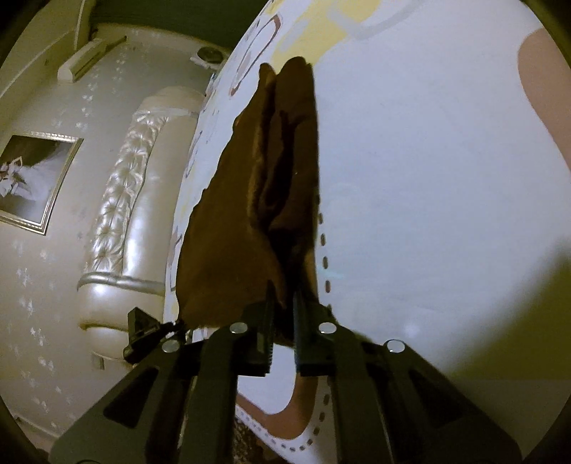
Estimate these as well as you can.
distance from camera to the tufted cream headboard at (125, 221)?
98.0 centimeters
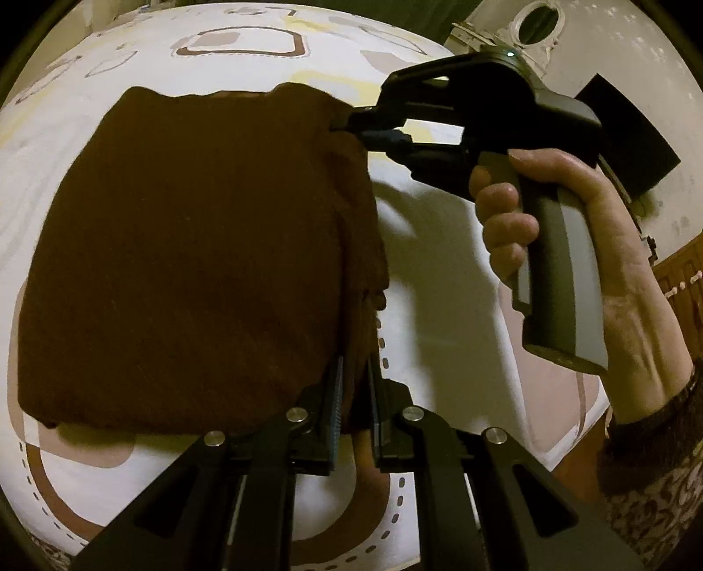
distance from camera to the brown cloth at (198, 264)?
11.6 centimeters
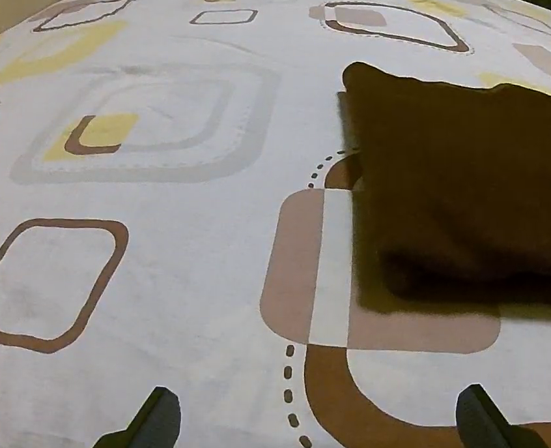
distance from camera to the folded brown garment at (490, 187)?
20.0 centimeters
